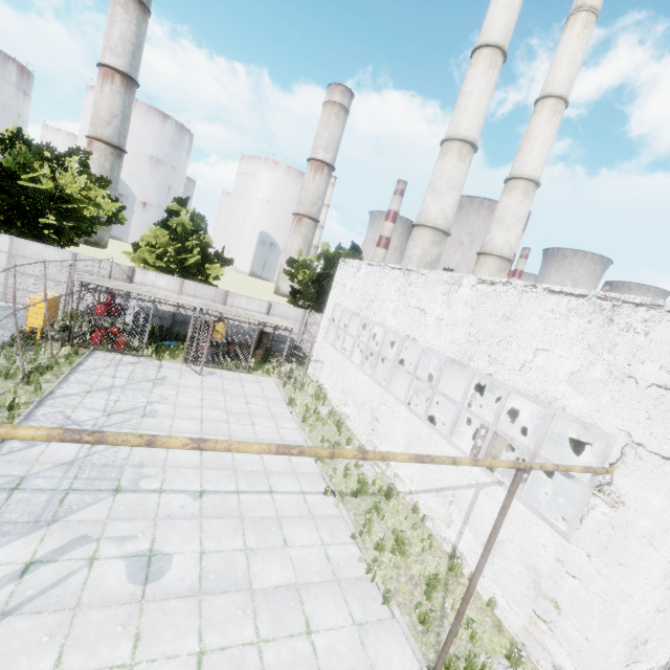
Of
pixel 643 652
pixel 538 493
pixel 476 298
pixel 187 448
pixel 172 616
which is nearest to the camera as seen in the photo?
pixel 187 448

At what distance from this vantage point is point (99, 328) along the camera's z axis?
16156 mm

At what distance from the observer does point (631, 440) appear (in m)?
6.48

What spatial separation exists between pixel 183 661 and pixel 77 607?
2.06 metres

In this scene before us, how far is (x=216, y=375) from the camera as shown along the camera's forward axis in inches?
696

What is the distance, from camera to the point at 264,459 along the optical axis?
38.0ft

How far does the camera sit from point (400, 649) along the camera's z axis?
21.6 feet

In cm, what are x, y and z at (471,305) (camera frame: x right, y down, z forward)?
(442, -97, 1084)

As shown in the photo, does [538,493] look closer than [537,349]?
No

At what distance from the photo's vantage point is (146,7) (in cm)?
5281

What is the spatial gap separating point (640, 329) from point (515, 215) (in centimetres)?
2361

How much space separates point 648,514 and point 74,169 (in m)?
30.0

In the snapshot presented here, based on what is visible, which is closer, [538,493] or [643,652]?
[643,652]

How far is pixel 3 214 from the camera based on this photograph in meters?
20.2

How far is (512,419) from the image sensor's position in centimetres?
1454

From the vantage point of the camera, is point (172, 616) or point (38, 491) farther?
point (38, 491)

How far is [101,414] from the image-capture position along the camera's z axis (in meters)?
11.3

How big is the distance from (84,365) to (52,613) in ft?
36.8

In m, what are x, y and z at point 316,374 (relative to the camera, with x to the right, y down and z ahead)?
(-1.16, 2.50, 21.30)

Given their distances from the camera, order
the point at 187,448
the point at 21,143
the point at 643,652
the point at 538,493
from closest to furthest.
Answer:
the point at 187,448, the point at 643,652, the point at 538,493, the point at 21,143

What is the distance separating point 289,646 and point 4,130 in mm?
30373

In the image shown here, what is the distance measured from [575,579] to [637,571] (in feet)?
3.99

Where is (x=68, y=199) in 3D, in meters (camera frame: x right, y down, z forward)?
(-17.17, -8.74, 21.59)
